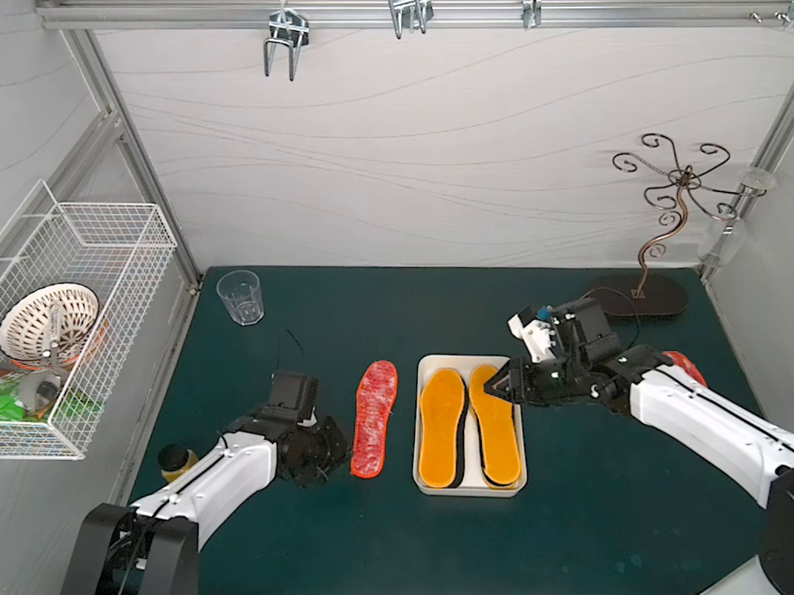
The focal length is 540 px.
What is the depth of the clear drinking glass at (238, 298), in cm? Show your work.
True span ≈ 12.0 cm
Endpoints: (236, 269), (241, 326)
Span in the image = sqrt((241 - 236)^2 + (326 - 269)^2) = 57 px
Depth = focal length * true span / span in the image = 540 * 12.0 / 57 = 113.7 cm
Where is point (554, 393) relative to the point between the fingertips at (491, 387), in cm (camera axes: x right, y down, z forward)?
7.5, -0.4, -10.9
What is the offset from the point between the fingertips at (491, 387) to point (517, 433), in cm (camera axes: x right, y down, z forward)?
5.4, 9.2, 8.8
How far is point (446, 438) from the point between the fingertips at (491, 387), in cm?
15.5
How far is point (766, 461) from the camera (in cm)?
47.9
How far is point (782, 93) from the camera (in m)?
0.96
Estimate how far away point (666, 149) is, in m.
1.00
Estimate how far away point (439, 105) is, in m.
0.97
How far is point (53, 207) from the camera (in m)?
0.77
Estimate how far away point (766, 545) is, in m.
0.48
